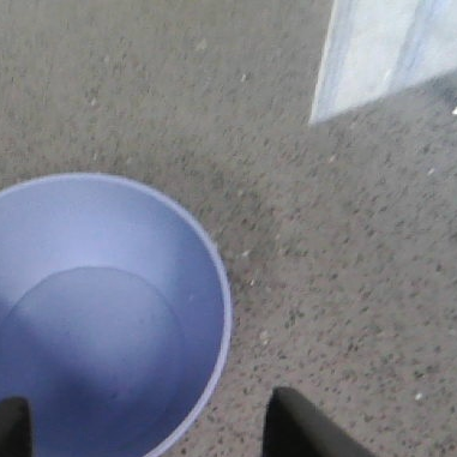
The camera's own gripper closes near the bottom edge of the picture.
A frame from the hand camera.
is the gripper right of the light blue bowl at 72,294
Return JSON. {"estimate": true}
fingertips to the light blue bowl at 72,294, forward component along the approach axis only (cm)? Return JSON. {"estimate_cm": 20.4}
